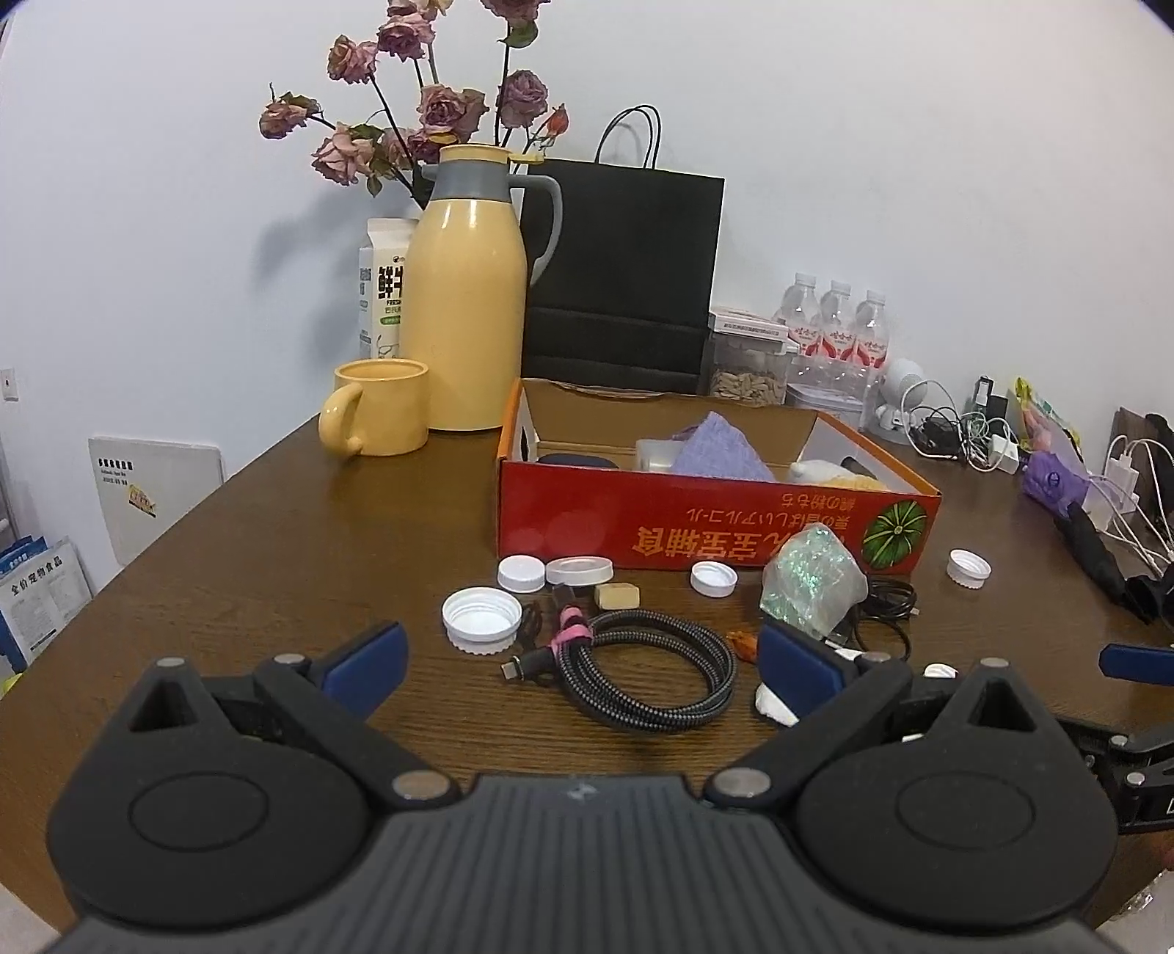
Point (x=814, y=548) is 5.7 cm above the work surface.
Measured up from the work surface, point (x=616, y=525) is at 3.6 cm.
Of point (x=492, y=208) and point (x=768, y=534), point (x=492, y=208) is higher.
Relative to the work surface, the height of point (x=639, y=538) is 2.7 cm.
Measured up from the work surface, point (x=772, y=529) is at 3.9 cm.
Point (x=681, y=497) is 5.8 cm above the work surface.
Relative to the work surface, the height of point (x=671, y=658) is 0.0 cm.
